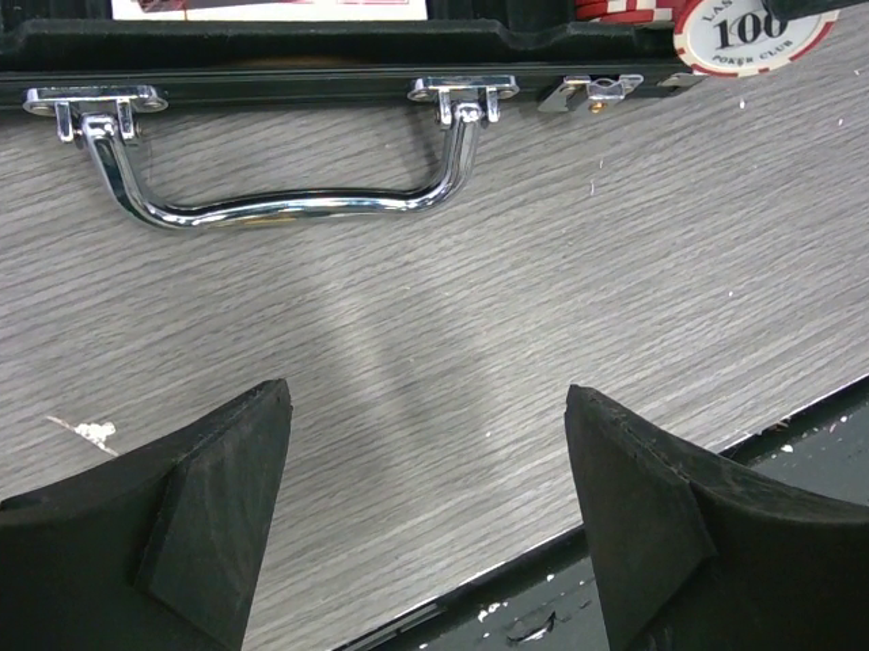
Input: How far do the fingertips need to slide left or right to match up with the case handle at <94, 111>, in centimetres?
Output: left by 8.8 centimetres
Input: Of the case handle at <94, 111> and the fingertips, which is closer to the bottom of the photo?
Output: the fingertips
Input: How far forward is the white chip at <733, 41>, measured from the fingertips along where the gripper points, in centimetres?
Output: approximately 8.5 centimetres
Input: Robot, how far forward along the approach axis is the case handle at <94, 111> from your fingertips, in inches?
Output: approximately 2.5 inches
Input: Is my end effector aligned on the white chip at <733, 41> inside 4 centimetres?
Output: no
